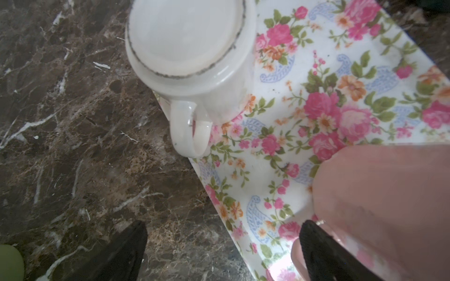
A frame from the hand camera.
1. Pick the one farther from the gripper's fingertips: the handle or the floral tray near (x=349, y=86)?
The floral tray.
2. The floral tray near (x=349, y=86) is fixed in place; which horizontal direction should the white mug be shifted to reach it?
Right.
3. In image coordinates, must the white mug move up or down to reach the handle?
Down.
